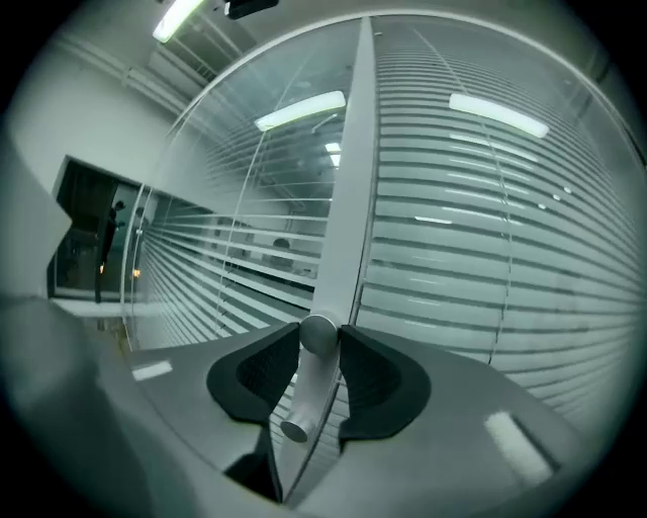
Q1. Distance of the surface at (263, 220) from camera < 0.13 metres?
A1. no

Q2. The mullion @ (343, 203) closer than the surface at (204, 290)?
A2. yes

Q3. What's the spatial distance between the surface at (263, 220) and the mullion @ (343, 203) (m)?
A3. About 0.121 metres.

